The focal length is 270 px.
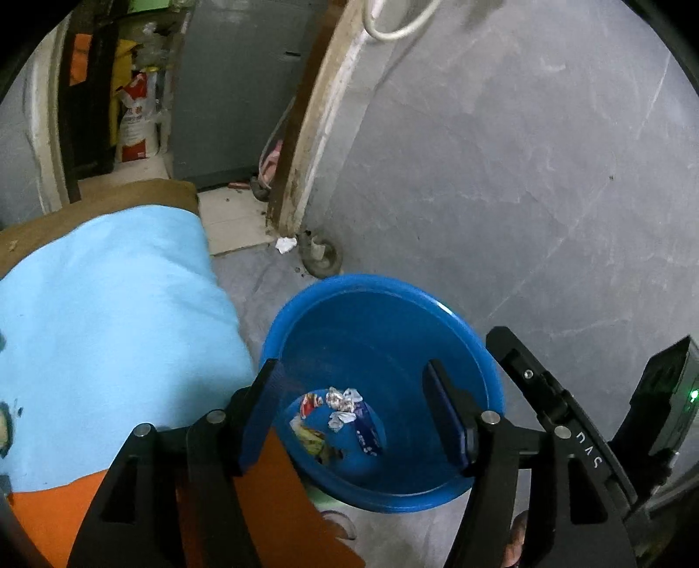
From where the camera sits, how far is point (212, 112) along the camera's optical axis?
689mm

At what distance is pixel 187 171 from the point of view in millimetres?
827

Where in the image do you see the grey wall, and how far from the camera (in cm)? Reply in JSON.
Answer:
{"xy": [524, 174], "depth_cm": 38.7}

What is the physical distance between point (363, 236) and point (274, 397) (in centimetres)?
73.6

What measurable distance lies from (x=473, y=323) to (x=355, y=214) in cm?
46.6

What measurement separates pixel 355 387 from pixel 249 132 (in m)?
0.96

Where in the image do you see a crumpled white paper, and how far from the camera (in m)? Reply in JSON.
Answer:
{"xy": [285, 244], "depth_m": 0.890}

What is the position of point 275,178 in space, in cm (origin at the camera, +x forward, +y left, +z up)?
(82.7, 25.6, 39.4)

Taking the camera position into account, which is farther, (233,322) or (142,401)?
(233,322)

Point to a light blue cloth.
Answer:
(109, 305)

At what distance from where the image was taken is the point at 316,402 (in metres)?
0.44

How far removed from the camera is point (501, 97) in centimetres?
35.4

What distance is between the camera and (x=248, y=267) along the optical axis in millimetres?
806

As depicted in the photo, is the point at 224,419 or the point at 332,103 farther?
the point at 332,103

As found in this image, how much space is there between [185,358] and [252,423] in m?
0.04

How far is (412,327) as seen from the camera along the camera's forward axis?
35.9 centimetres

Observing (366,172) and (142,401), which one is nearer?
(142,401)

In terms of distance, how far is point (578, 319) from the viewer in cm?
37.4

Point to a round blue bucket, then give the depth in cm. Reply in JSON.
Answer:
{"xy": [385, 332], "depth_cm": 37.7}

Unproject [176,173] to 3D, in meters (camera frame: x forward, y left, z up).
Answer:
(0.803, 0.678, 0.470)

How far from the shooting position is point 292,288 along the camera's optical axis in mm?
814
